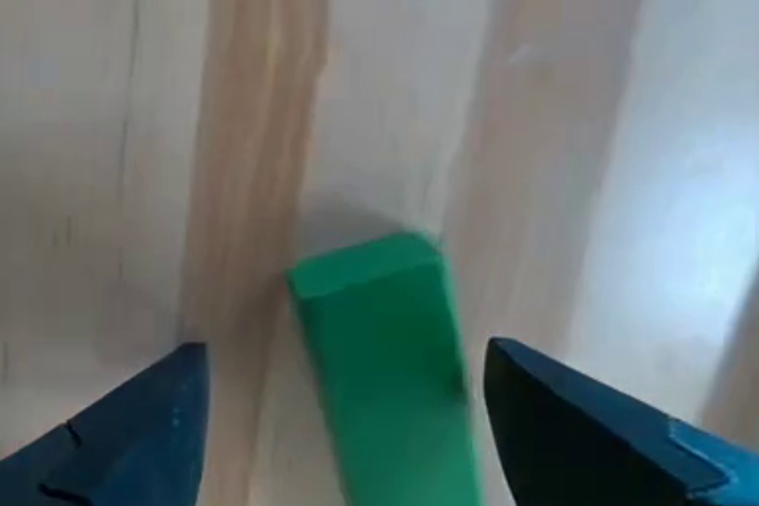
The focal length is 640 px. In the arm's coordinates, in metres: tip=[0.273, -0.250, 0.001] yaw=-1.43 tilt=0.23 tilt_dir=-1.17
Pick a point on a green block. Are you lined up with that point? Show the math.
Green block: at (390, 416)
Going straight down, the gripper lands at: (355, 363)
Offset right in the picture ≈ 0.006 m
Offset up in the picture ≈ -0.009 m
Picture right, in the arm's axes = (cos(yaw), sin(yaw)) = (cos(-1.43), sin(-1.43)) = (0.140, -0.990)
Picture up, in the arm's axes = (-sin(yaw), cos(yaw)) = (0.990, 0.140)
Move = offset right × picture right + offset up × picture up = 0.006 × (0.140, -0.990) + (-0.009) × (0.990, 0.140) = (-0.008, -0.007) m
Goal = tip + move = (0.273, -0.250) + (-0.008, -0.007) = (0.265, -0.257) m
Distance to move = √((-0.008)² + (-0.007)²) = 0.011 m
Lined up (within 0.02 m)? 0.011 < 0.02, so yes
